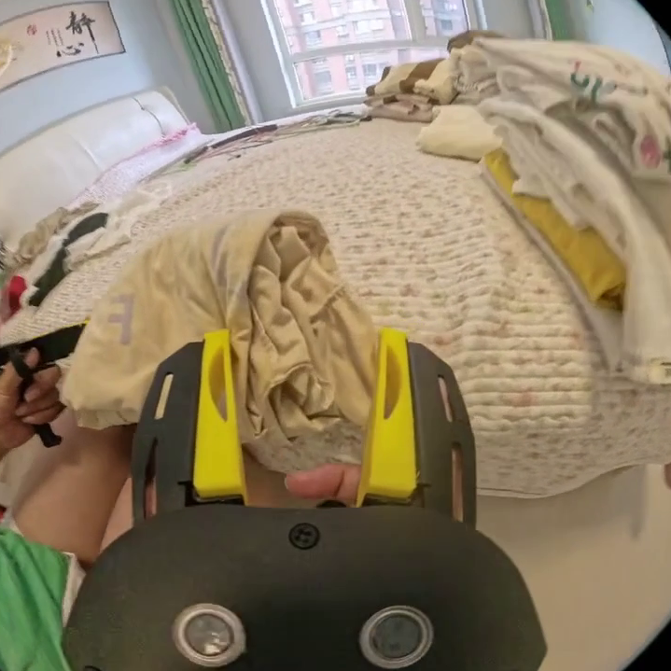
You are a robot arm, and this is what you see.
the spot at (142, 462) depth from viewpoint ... 55 mm
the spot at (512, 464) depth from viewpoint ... 215 mm
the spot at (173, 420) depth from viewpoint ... 67 mm
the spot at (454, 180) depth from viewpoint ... 319 mm
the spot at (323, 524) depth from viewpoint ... 46 mm
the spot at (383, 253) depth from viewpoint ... 254 mm
